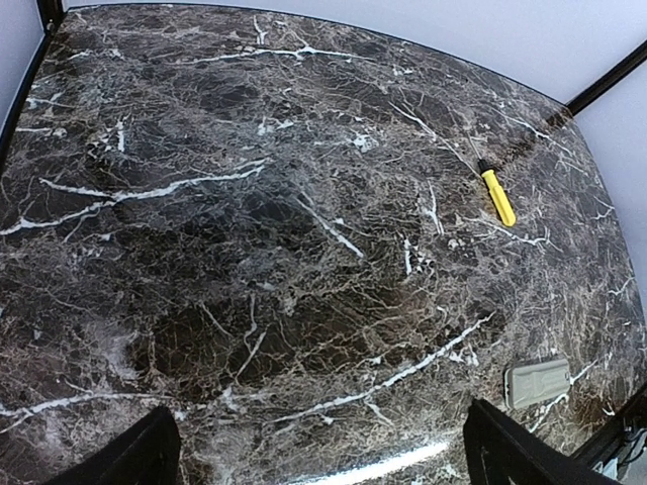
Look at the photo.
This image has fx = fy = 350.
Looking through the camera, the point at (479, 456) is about 0.080 metres away.
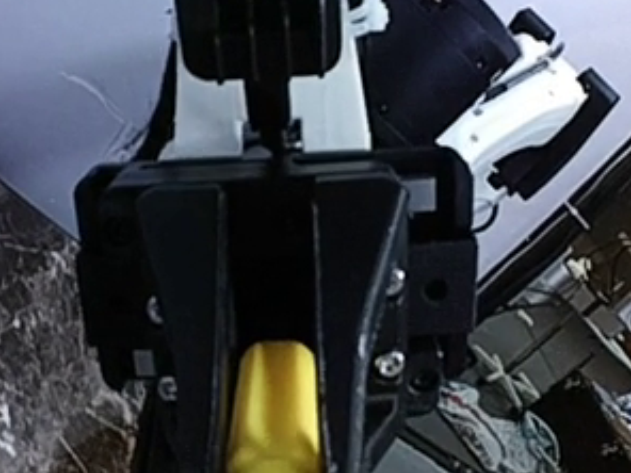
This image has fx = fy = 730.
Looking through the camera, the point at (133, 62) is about 0.689 metres away.
